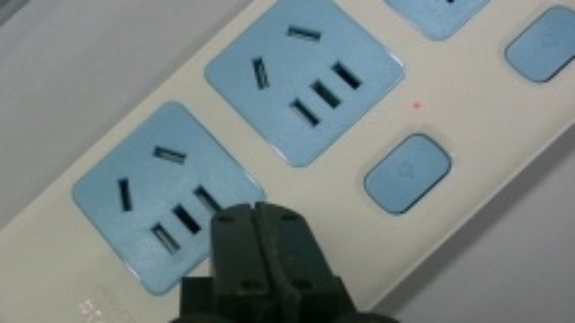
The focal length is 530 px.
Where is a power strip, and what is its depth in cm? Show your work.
Pixel: (367, 105)
Edges: (224, 28), (429, 252)
Size in the image = √((429 − 224)² + (252 − 28)²) = 304 px
True size ≈ 6.9 cm
Depth = focal length × true size ÷ size in the image = 530 × 6.9 ÷ 304 = 12.0 cm
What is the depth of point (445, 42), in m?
0.116
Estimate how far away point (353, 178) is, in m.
0.114
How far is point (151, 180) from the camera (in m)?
0.121
